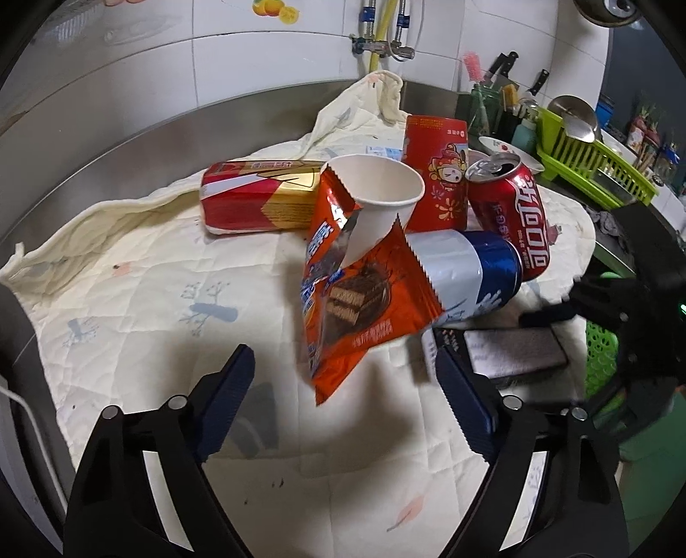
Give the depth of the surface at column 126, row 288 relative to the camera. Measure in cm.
19.1 cm.

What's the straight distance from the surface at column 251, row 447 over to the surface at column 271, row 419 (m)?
0.022 m.

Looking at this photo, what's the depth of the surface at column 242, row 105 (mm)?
297 mm.

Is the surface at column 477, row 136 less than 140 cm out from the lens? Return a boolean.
True

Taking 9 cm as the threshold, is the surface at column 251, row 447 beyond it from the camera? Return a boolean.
True

